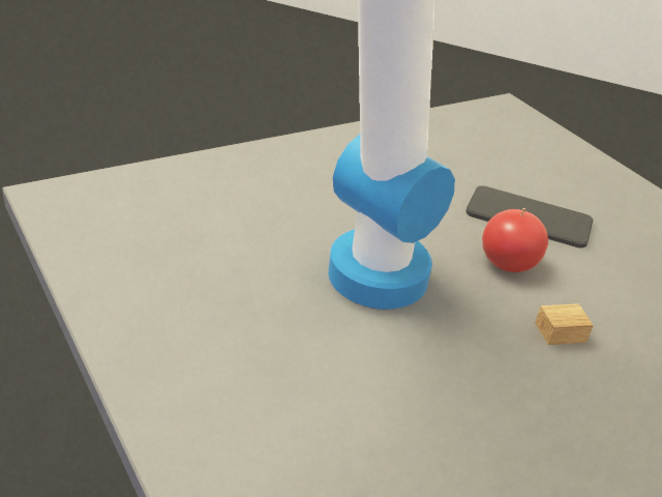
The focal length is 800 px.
The estimated depth of the block at pixel (564, 324) from the camera is 0.81 metres.
The estimated depth of the phone at pixel (551, 215) from the camera is 1.01 metres.
The estimated depth of pixel (382, 75) from the camera is 0.69 metres.
The estimated depth of pixel (35, 196) from the camera is 0.95 metres.
The estimated depth of pixel (395, 147) from the camera is 0.74 metres.
The estimated depth of pixel (271, 103) from the camera is 2.82 metres.
Looking through the camera, pixel (377, 474) is about 0.66 metres away.
Depth-wise, of pixel (421, 32) and pixel (384, 359), the nearer is pixel (421, 32).
